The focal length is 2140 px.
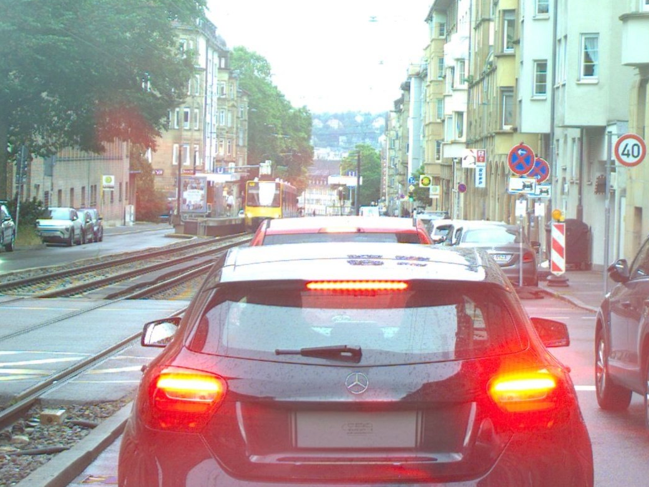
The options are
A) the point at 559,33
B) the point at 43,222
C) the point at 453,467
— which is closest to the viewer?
the point at 453,467

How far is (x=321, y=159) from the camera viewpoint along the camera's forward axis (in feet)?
25.0

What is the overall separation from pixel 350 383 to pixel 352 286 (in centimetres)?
36

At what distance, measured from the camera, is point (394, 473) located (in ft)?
24.7

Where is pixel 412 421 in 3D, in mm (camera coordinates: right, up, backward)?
(310, -626, -7556)

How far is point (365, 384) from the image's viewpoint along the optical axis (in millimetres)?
7583

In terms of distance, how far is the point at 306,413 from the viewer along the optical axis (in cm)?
758

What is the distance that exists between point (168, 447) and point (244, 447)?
277mm

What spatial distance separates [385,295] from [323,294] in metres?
0.24

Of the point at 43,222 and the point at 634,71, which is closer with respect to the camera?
the point at 634,71

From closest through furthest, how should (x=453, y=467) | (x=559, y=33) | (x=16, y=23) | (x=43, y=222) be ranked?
(x=453, y=467)
(x=16, y=23)
(x=559, y=33)
(x=43, y=222)

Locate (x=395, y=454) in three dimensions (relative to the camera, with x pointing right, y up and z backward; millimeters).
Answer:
(252, -741, -7565)

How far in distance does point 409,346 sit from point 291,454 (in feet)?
1.85

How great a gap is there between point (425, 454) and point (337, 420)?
33 centimetres

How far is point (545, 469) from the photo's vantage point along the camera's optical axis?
7.57 metres

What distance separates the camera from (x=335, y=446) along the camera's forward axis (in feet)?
24.7

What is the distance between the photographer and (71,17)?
57599mm

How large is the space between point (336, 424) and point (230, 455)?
15.6 inches

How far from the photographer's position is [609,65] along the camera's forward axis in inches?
2322

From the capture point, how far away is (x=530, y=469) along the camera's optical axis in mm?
7613

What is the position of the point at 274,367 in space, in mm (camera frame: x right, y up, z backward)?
(-178, -438, -7608)

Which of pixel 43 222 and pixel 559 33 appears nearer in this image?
pixel 559 33

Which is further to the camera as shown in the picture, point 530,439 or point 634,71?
point 634,71
